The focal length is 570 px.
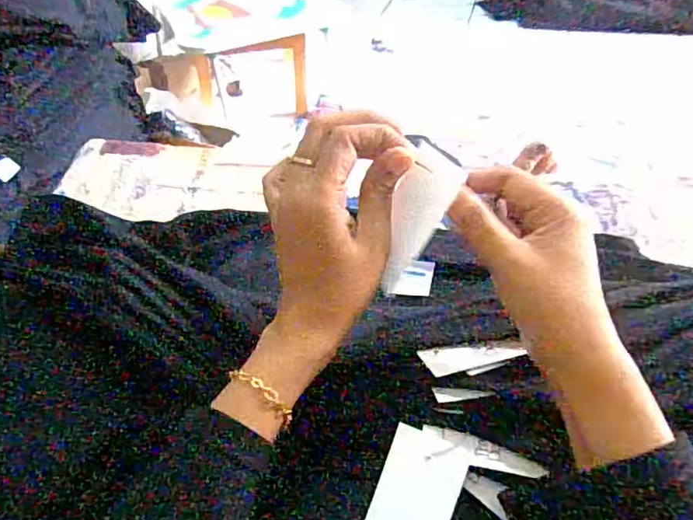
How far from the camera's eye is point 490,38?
188.6 centimetres

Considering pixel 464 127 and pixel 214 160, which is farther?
pixel 464 127

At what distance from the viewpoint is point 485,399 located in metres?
0.366

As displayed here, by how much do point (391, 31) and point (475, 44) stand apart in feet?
0.856

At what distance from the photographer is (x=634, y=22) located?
1.873 metres

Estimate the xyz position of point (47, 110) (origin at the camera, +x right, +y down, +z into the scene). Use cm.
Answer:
(-48.3, -24.1, 88.0)

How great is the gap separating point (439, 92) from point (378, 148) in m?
1.273

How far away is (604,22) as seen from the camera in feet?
6.280

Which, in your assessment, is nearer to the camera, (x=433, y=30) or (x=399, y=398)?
(x=399, y=398)

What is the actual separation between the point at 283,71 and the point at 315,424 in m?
1.461

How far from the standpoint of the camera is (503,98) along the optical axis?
147.9 cm

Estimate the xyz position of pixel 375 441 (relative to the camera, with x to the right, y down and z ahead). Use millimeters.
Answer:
(17, 114, 362)

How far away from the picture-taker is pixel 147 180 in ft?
1.892

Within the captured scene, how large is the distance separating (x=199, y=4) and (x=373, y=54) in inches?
23.40

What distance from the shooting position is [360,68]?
5.219 ft

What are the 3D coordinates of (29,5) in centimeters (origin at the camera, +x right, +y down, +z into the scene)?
(-48.0, -38.5, 82.8)

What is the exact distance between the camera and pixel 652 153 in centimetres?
127.4

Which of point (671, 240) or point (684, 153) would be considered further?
point (684, 153)

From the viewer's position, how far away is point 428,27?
1927mm

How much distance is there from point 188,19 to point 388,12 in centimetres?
94.8

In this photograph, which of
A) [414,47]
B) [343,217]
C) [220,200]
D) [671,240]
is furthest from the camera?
[414,47]

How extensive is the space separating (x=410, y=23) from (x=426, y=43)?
0.616 feet

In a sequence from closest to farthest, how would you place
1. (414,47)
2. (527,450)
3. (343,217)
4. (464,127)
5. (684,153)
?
(343,217) → (527,450) → (684,153) → (464,127) → (414,47)
